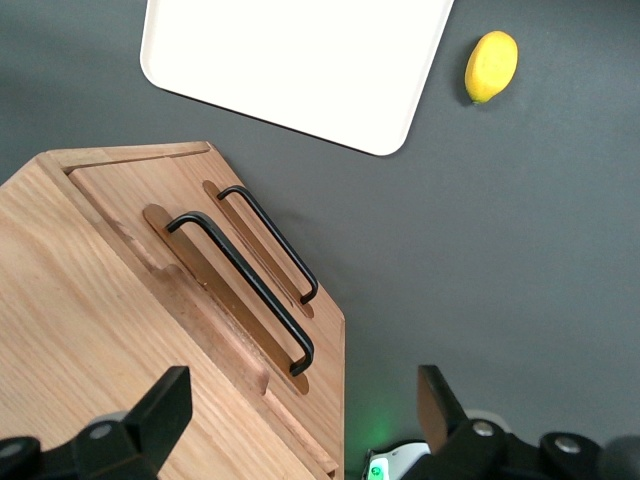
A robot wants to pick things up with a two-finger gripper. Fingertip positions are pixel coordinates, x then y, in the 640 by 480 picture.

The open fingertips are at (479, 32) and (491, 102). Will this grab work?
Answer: Yes

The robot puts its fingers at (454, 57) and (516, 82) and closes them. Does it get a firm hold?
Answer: Yes

